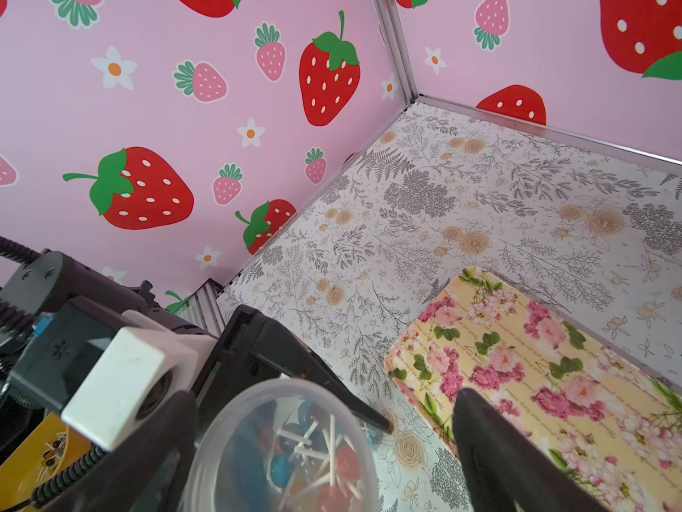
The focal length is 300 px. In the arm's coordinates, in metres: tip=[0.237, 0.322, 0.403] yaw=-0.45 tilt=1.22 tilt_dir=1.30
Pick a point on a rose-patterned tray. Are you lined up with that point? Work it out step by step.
Rose-patterned tray: at (638, 446)
Where the gripper would land if lowered vertically: (463, 490)
Gap right in the image ≈ 0.182 m
Gap up in the image ≈ 0.030 m
Image right, in the arm's axes = (cos(yaw), sin(yaw)) = (cos(-0.45), sin(-0.45)) = (0.900, -0.435)
Image up, in the arm's axes = (-sin(yaw), cos(yaw)) = (0.435, 0.900)
Move = gap right × image right + gap up × image up = 0.182 × (0.900, -0.435) + 0.030 × (0.435, 0.900) = (0.177, -0.052) m
Goal = tip + move = (0.237, 0.322) + (0.177, -0.052) = (0.414, 0.270) m
Distance to move = √(0.177² + (-0.052)²) = 0.184 m
Lined up (within 0.02 m)? 0.184 ≥ 0.02, so no
